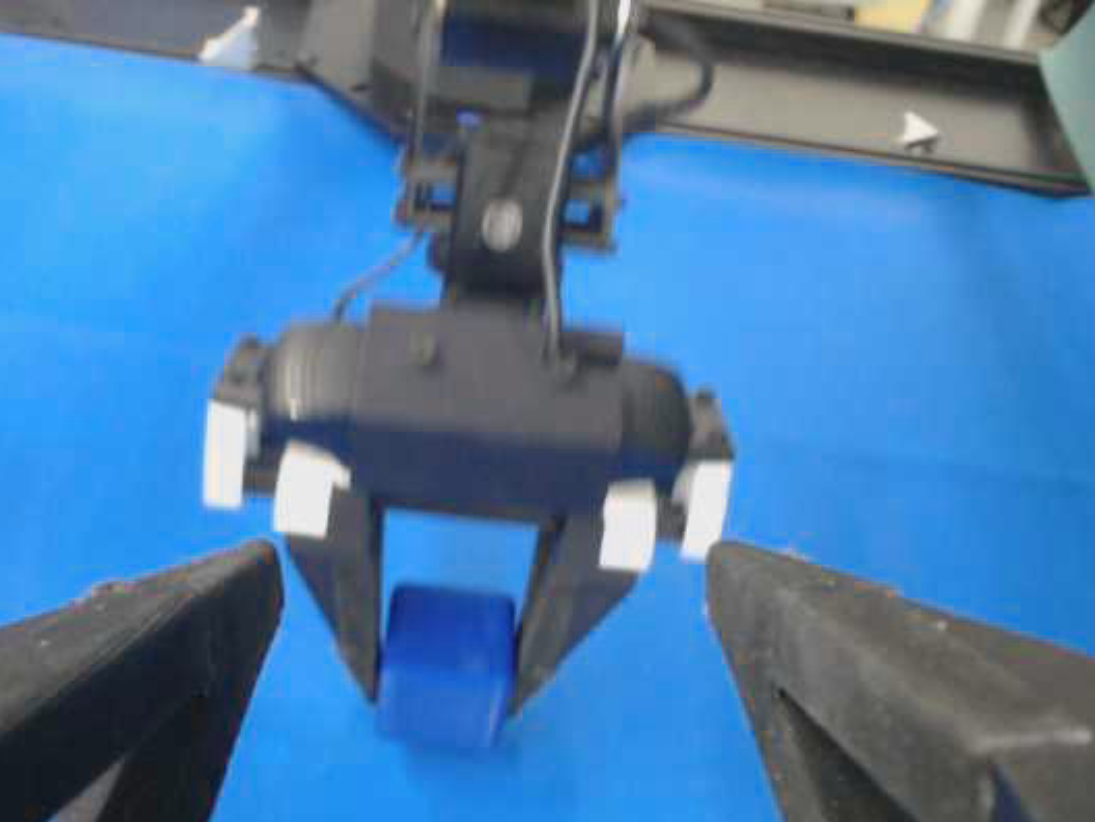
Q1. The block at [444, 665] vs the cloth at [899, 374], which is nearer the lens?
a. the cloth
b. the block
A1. b

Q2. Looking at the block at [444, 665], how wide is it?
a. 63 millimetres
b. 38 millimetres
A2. b

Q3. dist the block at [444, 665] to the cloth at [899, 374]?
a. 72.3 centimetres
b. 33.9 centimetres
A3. b

